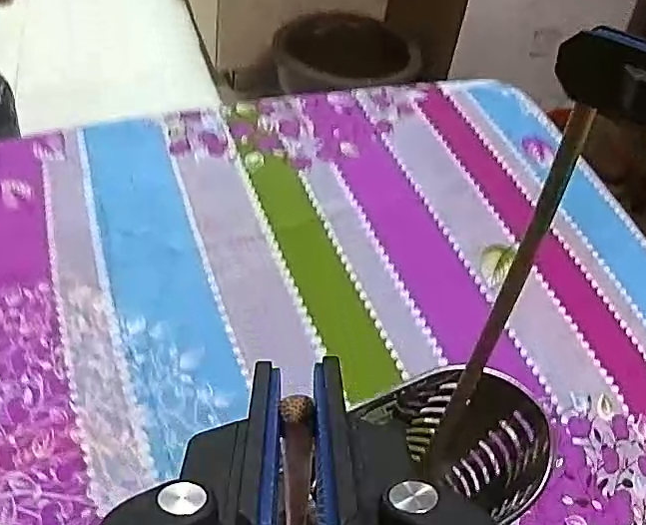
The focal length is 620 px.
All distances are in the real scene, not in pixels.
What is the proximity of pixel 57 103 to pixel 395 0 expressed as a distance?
3.486 feet

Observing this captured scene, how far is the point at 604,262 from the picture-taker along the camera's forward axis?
1.702ft

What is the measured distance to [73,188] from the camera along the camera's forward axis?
0.485m

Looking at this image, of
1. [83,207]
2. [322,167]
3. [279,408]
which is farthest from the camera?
[322,167]

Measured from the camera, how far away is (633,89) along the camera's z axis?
0.125 metres

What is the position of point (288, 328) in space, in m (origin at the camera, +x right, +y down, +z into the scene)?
(-0.024, 0.047, 0.432)

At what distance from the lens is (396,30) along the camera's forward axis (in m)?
1.586

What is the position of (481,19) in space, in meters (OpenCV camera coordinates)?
(0.424, -0.630, 1.490)

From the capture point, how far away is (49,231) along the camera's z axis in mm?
452

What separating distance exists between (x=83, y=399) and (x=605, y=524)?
360 mm

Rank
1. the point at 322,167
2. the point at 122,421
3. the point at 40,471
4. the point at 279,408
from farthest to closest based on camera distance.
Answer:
the point at 322,167 → the point at 122,421 → the point at 40,471 → the point at 279,408

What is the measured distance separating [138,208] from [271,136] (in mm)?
148

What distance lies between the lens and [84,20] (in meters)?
2.018

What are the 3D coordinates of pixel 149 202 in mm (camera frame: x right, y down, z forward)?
(-142, -48, 487)

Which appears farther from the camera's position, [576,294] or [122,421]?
[576,294]

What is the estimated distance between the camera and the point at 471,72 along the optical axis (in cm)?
163.0

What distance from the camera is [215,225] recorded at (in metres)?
0.482

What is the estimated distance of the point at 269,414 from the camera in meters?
0.111

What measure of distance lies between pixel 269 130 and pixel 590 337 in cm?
34.0

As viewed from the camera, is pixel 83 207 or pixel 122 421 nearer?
pixel 122 421

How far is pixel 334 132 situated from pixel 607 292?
0.293 m

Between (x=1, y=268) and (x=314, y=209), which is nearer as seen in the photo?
(x=1, y=268)

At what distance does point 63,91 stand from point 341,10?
0.890 meters
